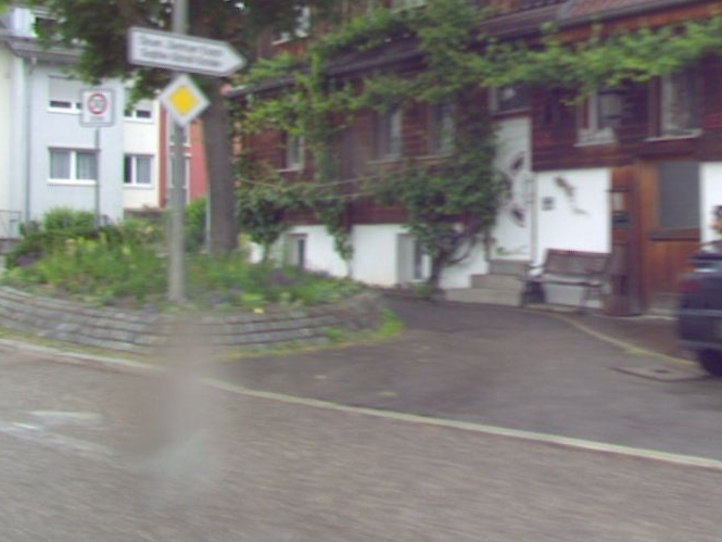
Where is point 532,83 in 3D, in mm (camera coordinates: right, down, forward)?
(2376, -2519, 14697)

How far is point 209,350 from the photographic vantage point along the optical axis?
10.4m

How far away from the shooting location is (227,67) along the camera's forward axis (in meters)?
11.8

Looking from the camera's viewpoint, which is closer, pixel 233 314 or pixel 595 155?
pixel 233 314

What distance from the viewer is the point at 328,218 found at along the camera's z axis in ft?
64.0

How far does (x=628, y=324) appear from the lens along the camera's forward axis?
12.9 m

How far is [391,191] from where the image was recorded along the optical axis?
57.8 ft

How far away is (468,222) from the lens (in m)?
16.7

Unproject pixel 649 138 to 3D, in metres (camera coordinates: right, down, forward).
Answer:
(3.71, -1.65, 13.55)

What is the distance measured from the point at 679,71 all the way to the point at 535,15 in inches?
124

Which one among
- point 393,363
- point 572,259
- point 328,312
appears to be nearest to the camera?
point 393,363

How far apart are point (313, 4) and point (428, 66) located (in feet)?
8.26

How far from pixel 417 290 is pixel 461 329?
5.15m

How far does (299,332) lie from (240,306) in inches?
28.7

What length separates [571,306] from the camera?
1458 cm

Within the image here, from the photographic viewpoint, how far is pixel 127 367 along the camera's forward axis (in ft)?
32.7

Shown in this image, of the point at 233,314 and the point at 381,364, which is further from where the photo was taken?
the point at 233,314

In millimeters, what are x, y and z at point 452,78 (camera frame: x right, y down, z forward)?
(1364, -2773, 15914)

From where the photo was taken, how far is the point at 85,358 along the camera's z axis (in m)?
10.8

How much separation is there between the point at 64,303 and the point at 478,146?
21.2 feet

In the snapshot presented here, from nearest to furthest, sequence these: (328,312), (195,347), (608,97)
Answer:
1. (195,347)
2. (328,312)
3. (608,97)

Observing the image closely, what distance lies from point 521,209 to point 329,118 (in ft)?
16.6

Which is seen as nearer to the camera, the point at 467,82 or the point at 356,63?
the point at 467,82
